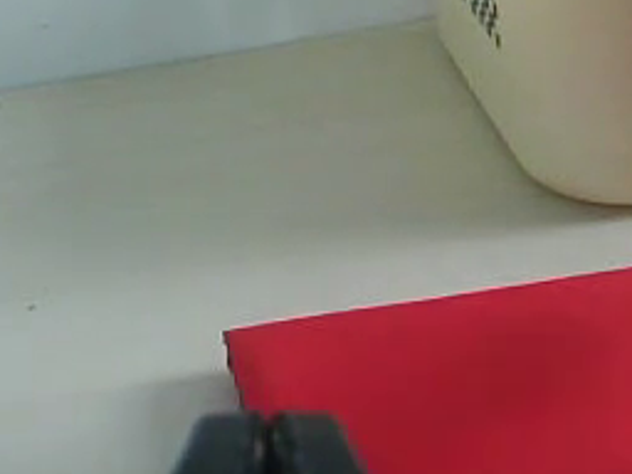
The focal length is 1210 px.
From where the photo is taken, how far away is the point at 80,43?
68.9 cm

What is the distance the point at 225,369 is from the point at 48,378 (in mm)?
68

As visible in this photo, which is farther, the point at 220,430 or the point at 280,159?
the point at 280,159

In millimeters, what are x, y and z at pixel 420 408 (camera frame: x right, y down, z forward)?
(35, 57, 412)

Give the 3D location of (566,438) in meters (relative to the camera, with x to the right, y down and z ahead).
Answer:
(0.079, 0.064, 0.395)

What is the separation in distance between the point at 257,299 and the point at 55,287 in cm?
8.8

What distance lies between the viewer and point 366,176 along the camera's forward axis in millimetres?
569

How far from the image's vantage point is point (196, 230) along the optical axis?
1.767 ft

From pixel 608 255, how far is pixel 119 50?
32.6cm

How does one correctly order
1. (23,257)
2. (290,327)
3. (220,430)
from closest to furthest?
(220,430), (290,327), (23,257)

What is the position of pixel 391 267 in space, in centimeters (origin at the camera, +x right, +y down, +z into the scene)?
(3.1, 1.3, 50.1)

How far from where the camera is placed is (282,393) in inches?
16.50

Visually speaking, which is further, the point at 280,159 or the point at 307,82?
the point at 307,82

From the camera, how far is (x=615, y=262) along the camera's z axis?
492mm

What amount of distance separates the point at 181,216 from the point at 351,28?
218 mm

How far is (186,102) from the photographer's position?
2.147 ft

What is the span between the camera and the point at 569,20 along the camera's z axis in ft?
1.590

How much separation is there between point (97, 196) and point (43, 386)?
14.3 centimetres

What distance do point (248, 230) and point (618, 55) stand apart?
0.172 m

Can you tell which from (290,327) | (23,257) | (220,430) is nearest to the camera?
(220,430)

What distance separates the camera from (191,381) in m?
0.449

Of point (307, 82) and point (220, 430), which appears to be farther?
point (307, 82)

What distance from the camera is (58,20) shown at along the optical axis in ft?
2.227
